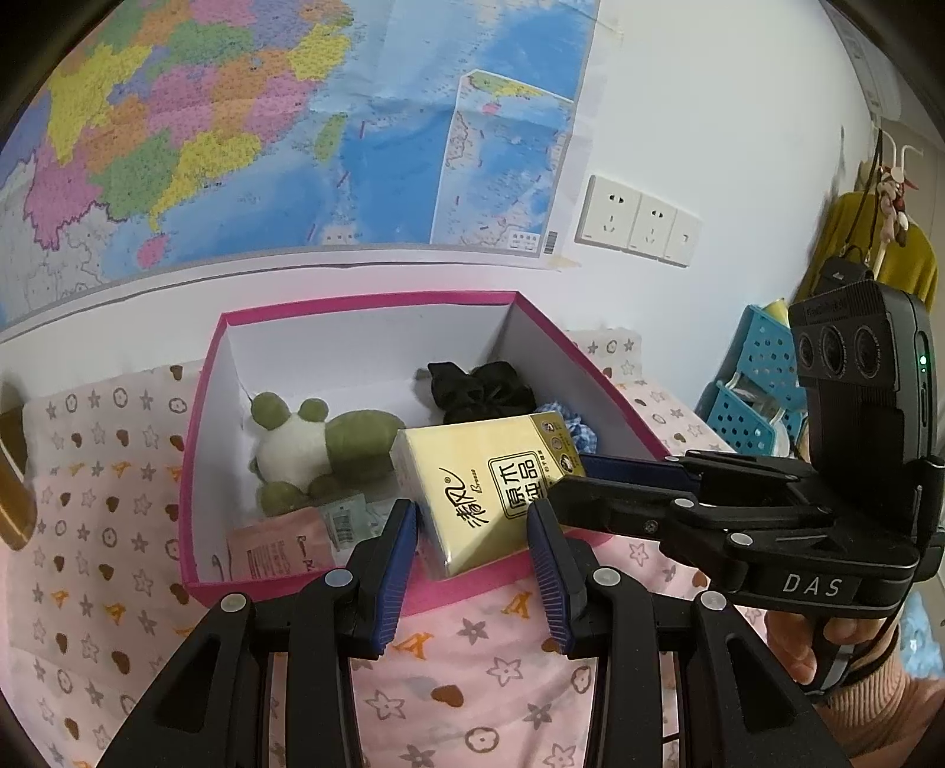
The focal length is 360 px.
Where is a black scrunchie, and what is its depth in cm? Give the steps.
Location: (479, 393)
Endpoints: (432, 394), (526, 383)
Size in pixels = √((526 − 432)² + (394 − 383)²) = 95 px
Actual size ≈ 8.9 cm
Depth = focal length × actual size / size in pixels = 360 × 8.9 / 95 = 33.7 cm
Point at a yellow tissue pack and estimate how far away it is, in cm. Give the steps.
Location: (491, 482)
Endpoints: (472, 421), (515, 553)
Size in pixels = √((515 − 472)² + (553 − 421)²) = 139 px
Actual size ≈ 5.0 cm
Depth = focal length × actual size / size in pixels = 360 × 5.0 / 139 = 12.9 cm
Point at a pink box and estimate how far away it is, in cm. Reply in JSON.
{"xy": [201, 455], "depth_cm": 17.1}
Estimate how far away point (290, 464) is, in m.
0.23
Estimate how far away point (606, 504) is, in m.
0.12
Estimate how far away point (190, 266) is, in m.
0.23
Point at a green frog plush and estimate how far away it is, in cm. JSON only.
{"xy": [322, 446], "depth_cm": 24.2}
